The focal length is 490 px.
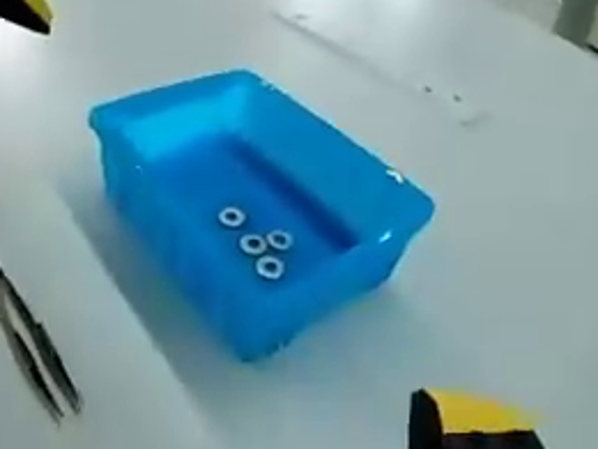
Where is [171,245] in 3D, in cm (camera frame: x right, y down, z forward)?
(-6.2, 1.1, 23.4)

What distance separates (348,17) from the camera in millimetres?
609

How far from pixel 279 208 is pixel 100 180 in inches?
4.56

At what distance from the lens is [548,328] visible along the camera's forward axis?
0.905 feet

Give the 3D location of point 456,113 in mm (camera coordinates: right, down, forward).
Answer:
(160, -102, 456)

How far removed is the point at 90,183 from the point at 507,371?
10.87 inches

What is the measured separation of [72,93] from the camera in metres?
0.361

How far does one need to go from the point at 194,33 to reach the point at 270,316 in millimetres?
395

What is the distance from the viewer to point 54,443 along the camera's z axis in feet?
0.554

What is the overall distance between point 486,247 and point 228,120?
0.201 meters

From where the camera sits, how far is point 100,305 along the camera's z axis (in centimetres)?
22.5

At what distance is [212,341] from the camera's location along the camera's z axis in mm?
226

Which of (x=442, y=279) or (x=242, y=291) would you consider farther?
(x=442, y=279)

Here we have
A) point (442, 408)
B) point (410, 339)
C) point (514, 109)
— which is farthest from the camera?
point (514, 109)

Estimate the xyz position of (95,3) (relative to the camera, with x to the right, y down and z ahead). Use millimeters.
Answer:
(-242, -276, 521)

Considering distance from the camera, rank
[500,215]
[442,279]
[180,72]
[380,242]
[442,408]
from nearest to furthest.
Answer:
[442,408] < [380,242] < [442,279] < [500,215] < [180,72]

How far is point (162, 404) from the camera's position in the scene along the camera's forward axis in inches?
7.73

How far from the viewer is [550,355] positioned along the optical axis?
0.260 m

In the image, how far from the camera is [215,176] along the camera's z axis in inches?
12.28

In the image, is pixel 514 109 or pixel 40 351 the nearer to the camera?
pixel 40 351

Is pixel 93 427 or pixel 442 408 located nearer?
pixel 442 408

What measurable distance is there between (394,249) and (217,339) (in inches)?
3.82

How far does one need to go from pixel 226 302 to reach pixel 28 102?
262 mm
